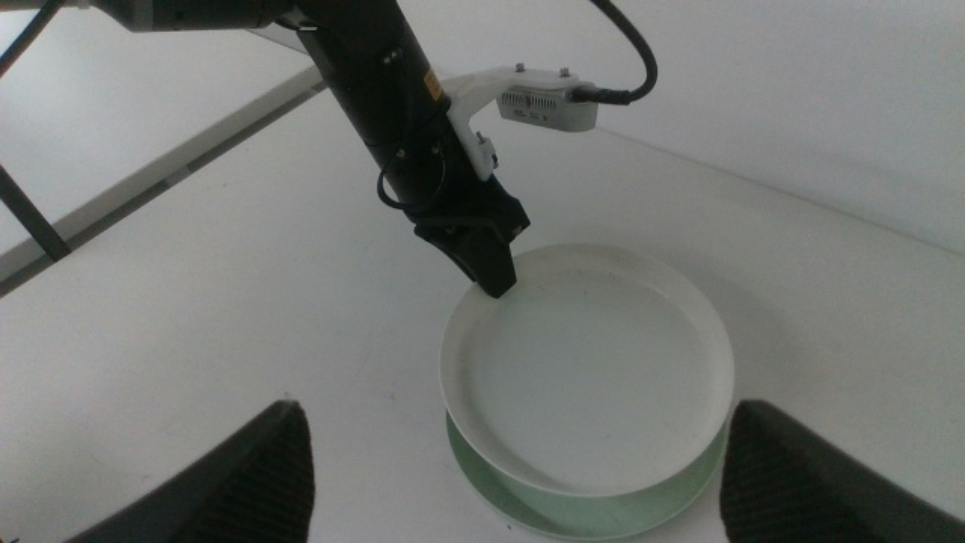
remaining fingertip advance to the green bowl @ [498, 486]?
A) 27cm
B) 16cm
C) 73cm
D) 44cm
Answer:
A
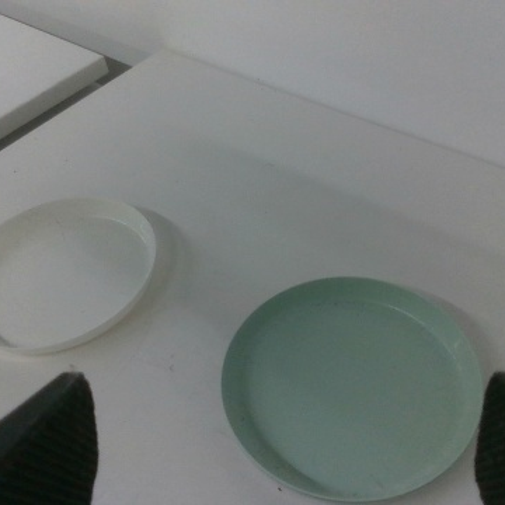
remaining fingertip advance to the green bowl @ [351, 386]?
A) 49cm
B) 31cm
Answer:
B
